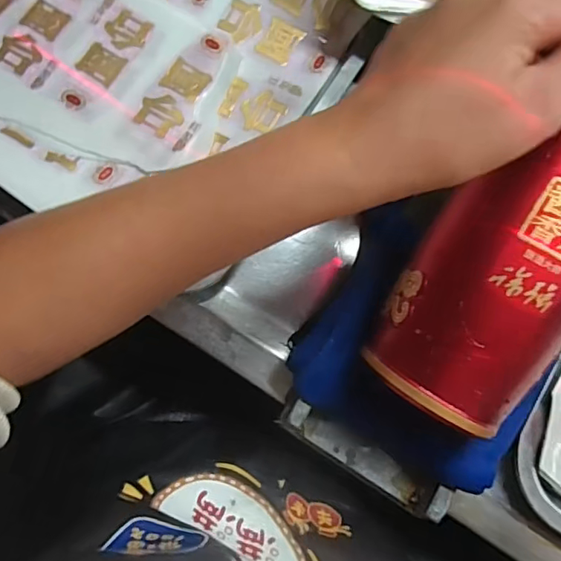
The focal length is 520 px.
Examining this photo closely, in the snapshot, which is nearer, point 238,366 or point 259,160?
point 259,160

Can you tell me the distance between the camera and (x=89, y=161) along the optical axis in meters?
0.346

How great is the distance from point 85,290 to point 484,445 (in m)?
0.231

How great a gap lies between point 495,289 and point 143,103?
0.260 metres

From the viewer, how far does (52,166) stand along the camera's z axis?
1.100 ft

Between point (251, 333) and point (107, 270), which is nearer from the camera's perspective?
point (107, 270)

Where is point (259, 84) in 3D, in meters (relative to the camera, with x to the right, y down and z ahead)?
(-0.017, -0.144, 0.368)

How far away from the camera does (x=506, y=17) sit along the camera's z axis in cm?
19.2

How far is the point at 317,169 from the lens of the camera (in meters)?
0.201

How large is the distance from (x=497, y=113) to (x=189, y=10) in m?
0.274

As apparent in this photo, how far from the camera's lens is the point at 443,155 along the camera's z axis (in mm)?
198

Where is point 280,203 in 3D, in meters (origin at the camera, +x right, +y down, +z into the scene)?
(-0.001, -0.031, 0.204)

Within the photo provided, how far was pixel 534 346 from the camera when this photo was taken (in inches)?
10.12

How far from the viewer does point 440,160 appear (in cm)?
19.9

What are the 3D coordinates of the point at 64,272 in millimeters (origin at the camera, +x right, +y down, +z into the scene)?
(-88, -4, 205)

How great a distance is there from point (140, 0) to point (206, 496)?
34.2 cm

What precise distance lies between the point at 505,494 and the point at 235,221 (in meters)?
0.257

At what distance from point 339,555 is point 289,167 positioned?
21.5 centimetres

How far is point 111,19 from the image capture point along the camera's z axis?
1.199 ft

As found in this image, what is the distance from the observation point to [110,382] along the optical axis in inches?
17.37
